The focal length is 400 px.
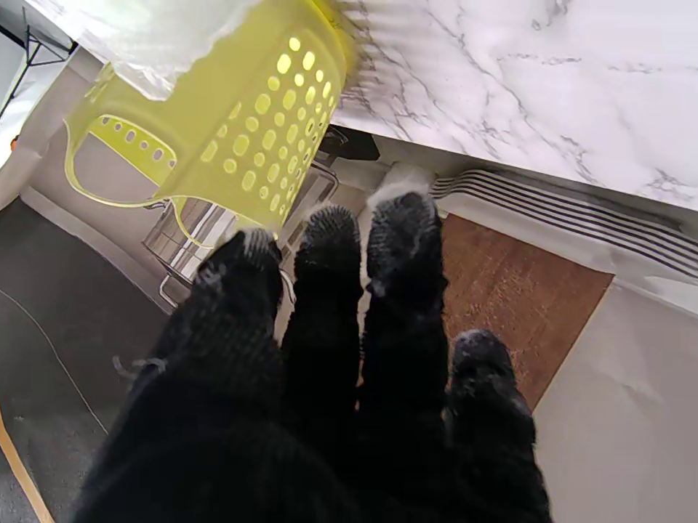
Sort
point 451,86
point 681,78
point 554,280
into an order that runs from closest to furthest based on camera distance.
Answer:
1. point 681,78
2. point 451,86
3. point 554,280

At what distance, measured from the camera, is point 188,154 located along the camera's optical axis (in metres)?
0.26

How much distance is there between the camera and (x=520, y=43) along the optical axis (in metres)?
0.27

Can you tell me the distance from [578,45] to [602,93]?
4.2cm

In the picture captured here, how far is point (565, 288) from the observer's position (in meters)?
0.39

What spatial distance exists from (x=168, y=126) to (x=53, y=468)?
21.63 inches

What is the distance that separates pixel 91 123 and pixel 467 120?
1.003ft

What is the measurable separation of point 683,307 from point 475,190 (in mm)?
204

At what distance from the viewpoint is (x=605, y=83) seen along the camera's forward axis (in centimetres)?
26.7

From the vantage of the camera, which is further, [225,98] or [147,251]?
[147,251]

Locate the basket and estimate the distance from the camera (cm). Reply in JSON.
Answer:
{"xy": [255, 123], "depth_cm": 29.5}

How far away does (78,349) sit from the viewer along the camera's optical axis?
58.4cm

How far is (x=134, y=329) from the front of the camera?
1.828ft

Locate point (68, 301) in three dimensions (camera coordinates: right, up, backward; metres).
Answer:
(-0.484, -0.068, -0.631)

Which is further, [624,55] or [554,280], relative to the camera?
[554,280]

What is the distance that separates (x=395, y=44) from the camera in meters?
0.32

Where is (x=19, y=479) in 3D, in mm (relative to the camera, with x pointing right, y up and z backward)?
(-496, -329, -528)

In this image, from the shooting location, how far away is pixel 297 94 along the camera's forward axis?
321 millimetres
